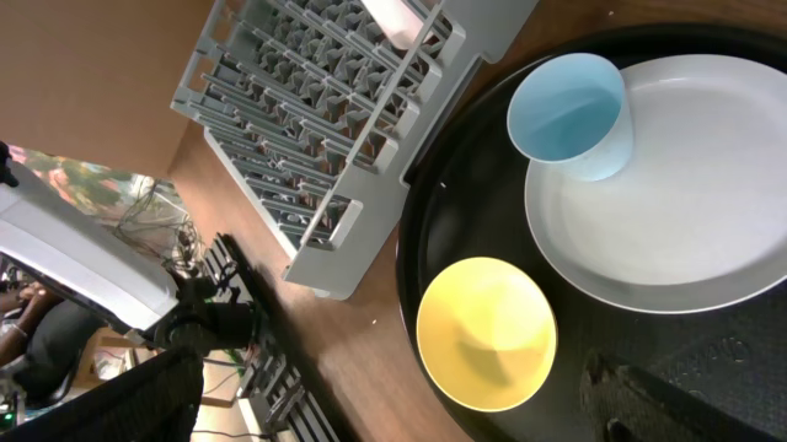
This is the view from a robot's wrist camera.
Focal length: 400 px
**Question:** gripper to the blue cup move?? left right up down fwd back
A rough figure will do.
**Answer:** Go 14 centimetres to the right, 2 centimetres up and 25 centimetres forward.

**Question:** Which way is the yellow bowl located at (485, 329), left or right of the gripper jaws?
**Answer:** Right!

**Question:** gripper pushed 7 centimetres where it points... still short of the round black tray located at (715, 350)? Return a boolean.
**Answer:** true

**Question:** How far must I translate sideways so my jaws align with the round black tray? A rough figure will do.
**Answer:** About 21 centimetres to the right.

